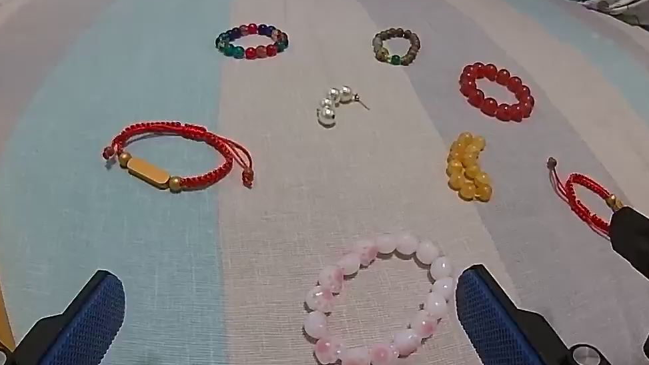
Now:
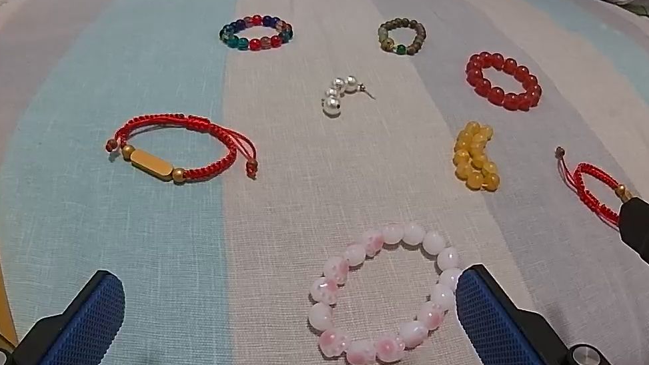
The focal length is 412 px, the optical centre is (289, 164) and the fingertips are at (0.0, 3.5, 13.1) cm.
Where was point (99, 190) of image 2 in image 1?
[96, 198]
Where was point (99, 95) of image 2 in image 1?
[94, 102]
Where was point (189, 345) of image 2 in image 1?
[186, 352]
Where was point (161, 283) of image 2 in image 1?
[158, 290]
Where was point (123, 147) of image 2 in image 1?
[119, 155]
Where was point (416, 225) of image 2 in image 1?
[409, 235]
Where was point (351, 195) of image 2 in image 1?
[346, 204]
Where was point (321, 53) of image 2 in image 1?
[315, 62]
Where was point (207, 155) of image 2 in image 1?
[203, 163]
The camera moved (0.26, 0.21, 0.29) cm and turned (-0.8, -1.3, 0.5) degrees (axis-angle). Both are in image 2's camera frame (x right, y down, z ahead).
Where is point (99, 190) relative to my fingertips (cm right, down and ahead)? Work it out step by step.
Same point in image 1: (96, 198)
Lens distortion: too large to triangulate
Estimated depth ≈ 21.3 cm
Right of the camera ≈ -10.6 cm
Down from the camera ≈ 1.5 cm
From the fingertips = (right, down, depth) - fingertips = (-10.6, 1.5, 21.3) - (0.0, 3.5, 13.1) = (-10.6, -2.0, 8.2) cm
Is that point where the fingertips would close? no
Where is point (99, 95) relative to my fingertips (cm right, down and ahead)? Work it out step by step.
Same point in image 1: (94, 102)
Lens distortion: too large to triangulate
Estimated depth ≈ 27.4 cm
Right of the camera ≈ -13.8 cm
Down from the camera ≈ -5.0 cm
From the fingertips = (right, down, depth) - fingertips = (-13.8, -5.0, 27.4) - (0.0, 3.5, 13.1) = (-13.8, -8.5, 14.3) cm
Is that point where the fingertips would close? no
